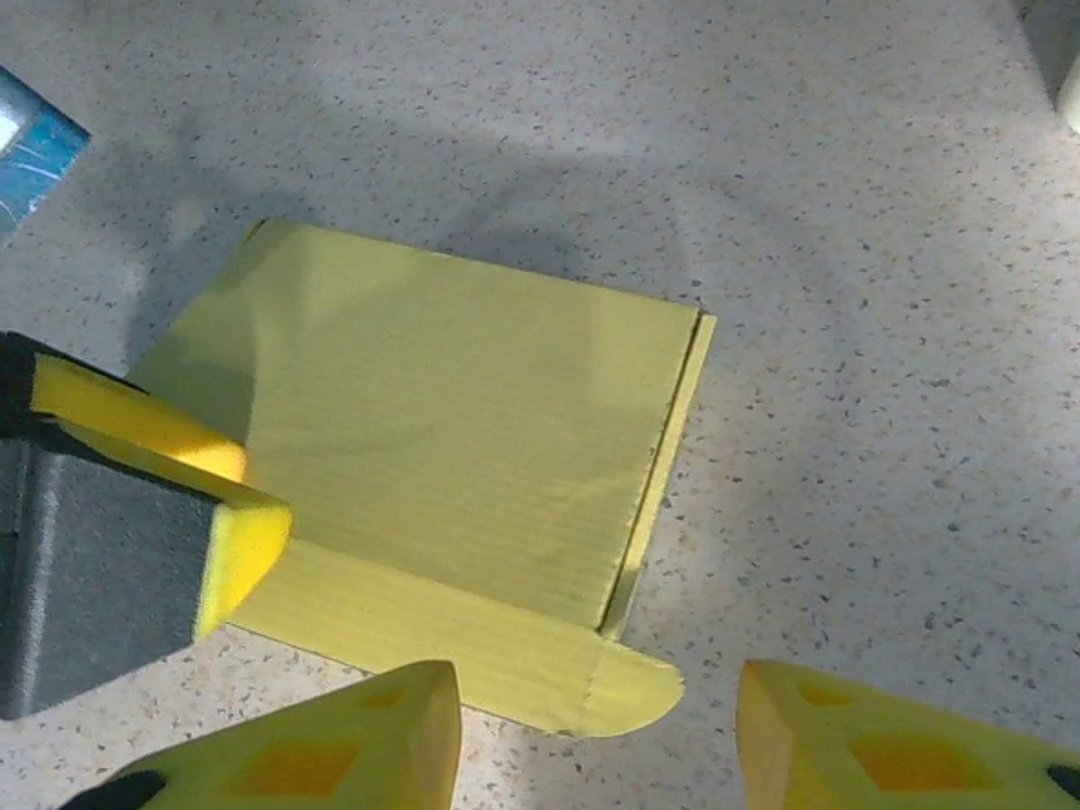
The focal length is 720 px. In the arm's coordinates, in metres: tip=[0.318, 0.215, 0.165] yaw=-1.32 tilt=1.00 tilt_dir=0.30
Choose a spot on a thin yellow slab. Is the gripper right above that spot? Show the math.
Thin yellow slab: at (464, 424)
Going straight down, the gripper lands at: (636, 788)
Offset right in the picture ≈ -0.052 m
Offset up in the picture ≈ 0.108 m
Picture right, in the arm's axes = (cos(yaw), sin(yaw)) = (cos(-1.32), sin(-1.32)) = (0.248, -0.969)
Picture up, in the arm's axes = (-sin(yaw), cos(yaw)) = (0.969, 0.248)
Move = offset right · picture right + offset up · picture up = -0.052 · (0.248, -0.969) + 0.108 · (0.969, 0.248) = (0.092, 0.077) m
Goal = tip + move = (0.318, 0.215) + (0.092, 0.077) = (0.410, 0.292) m
Length of the move = √(0.092² + 0.077²) = 0.120 m
Lined up (within 0.02 m)? 0.120 ≥ 0.02, so no
